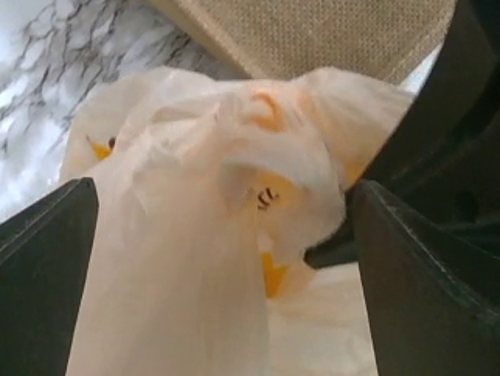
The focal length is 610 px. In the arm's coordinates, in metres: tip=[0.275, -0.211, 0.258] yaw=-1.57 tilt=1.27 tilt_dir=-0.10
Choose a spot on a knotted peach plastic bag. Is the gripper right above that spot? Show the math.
Knotted peach plastic bag: pixel (222, 179)
Going straight down, the gripper lands at: (108, 292)
Offset right in the image ≈ 0.014 m
Offset up in the image ≈ 0.017 m
Image right, in the arm's axes = (cos(yaw), sin(yaw)) = (cos(-1.57), sin(-1.57)) = (0.001, -1.000)
Image up, in the arm's axes = (-sin(yaw), cos(yaw)) = (1.000, 0.001)
Move = offset right × image right + offset up × image up = 0.014 × (0.001, -1.000) + 0.017 × (1.000, 0.001) = (0.017, -0.014) m
Goal = tip + move = (0.275, -0.211) + (0.017, -0.014) = (0.292, -0.225) m
Length of the move = √(0.017² + (-0.014)²) = 0.022 m
Lined up (within 0.02 m)? 0.022 ≥ 0.02, so no
